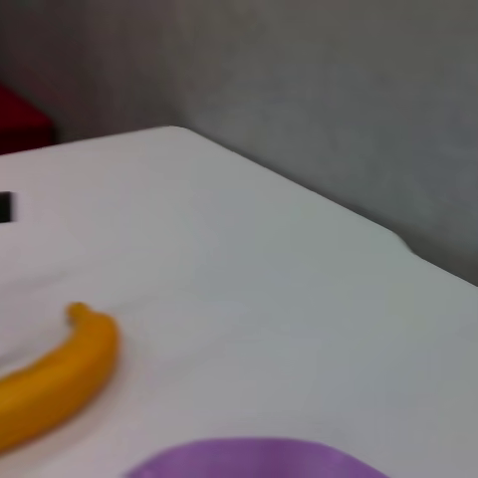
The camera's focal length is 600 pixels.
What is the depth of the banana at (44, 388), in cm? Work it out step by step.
Real size: about 4.4 cm
Edges: (24, 366), (70, 417)
Size in pixels = sqrt((70 - 24)^2 + (417 - 366)^2) = 69 px
Depth = focal length * real size / size in pixels = 600 * 4.4 / 69 = 38.3 cm
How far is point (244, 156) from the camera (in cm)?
86.3
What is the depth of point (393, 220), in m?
0.709
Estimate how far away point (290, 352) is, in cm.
48.3
